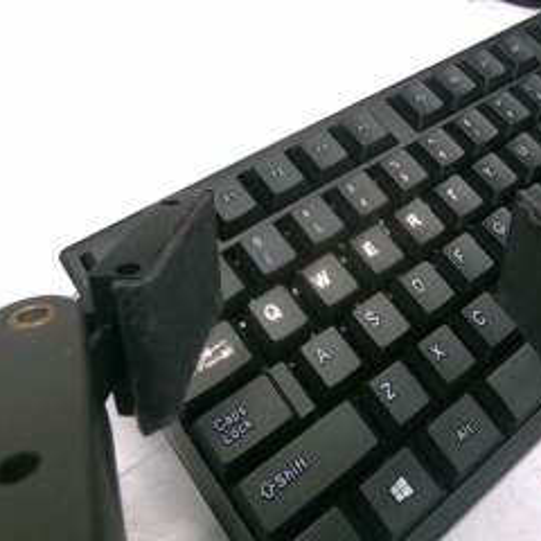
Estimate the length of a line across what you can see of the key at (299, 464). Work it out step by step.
Physical size ≈ 1.6 cm
Opposite edges: (285, 446), (324, 496)
Apparent size = √((324 - 285)² + (496 - 446)²) = 63 px
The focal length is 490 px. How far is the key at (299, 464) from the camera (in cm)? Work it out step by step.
Depth = focal length · physical size / apparent size = 490 · 1.6 / 63 = 12.4 cm
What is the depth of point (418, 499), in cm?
12.5
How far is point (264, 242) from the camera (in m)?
0.151
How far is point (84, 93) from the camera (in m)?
0.195
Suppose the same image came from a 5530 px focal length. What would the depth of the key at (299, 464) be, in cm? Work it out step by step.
Depth = focal length · physical size / apparent size = 5530 · 1.6 / 63 = 140.4 cm
